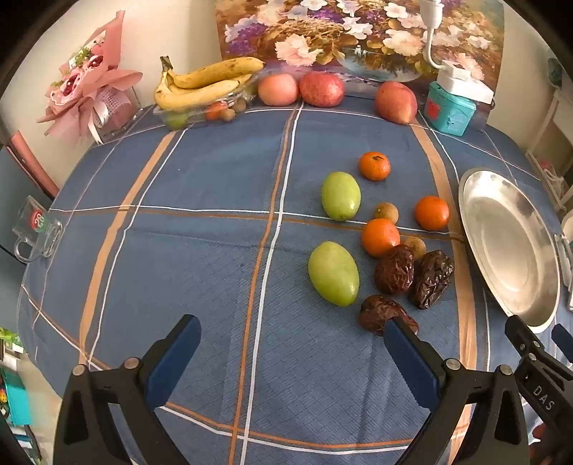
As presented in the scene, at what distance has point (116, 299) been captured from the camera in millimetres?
193

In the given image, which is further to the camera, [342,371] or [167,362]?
[342,371]

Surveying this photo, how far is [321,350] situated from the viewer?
166 millimetres

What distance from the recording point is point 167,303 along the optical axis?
0.19 metres

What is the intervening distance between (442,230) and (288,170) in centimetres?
19.5

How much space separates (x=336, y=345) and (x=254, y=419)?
3.69 inches

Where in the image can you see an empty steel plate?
[509, 247]

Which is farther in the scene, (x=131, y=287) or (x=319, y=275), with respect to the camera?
(x=131, y=287)

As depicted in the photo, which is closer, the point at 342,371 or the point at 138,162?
the point at 342,371

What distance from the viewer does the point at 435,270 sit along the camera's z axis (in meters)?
0.16

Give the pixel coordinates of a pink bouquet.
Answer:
(86, 82)

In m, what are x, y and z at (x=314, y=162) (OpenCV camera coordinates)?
(0.031, -0.110, 0.256)

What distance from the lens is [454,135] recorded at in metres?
0.29

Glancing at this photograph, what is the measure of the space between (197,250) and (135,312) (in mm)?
100

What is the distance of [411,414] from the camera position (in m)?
0.13

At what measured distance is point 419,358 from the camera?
68 millimetres

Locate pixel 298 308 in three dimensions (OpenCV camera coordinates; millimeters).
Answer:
(8, 48, 183)

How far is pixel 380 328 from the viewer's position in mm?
146

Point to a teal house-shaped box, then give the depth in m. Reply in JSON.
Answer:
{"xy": [448, 111], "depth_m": 0.249}

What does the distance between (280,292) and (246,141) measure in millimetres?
225

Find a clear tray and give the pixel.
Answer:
(198, 114)
